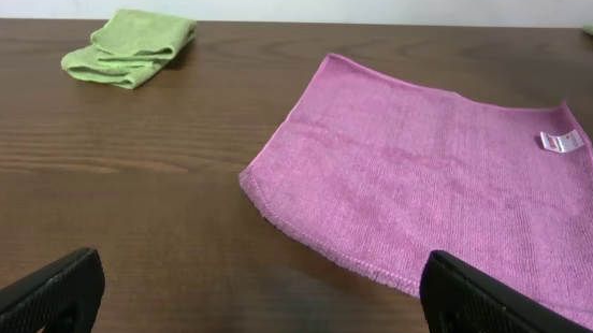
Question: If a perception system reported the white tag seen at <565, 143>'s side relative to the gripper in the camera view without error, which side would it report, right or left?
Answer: right

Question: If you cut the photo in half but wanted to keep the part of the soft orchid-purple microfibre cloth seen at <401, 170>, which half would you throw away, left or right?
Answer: left

